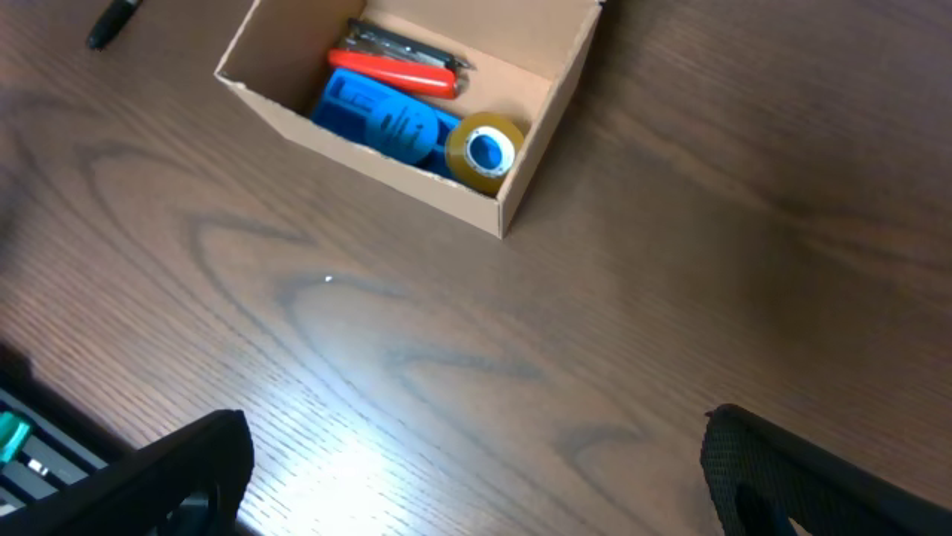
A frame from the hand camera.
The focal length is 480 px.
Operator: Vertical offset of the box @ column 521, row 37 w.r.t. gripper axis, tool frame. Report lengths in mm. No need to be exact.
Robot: up by 77
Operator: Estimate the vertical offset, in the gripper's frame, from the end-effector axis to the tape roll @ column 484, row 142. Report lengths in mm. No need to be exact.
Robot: up by 10
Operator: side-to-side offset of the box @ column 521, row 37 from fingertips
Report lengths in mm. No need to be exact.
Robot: right by 33
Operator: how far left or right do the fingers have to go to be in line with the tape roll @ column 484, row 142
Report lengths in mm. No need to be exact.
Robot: right by 7
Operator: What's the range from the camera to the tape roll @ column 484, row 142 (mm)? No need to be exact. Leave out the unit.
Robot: 337
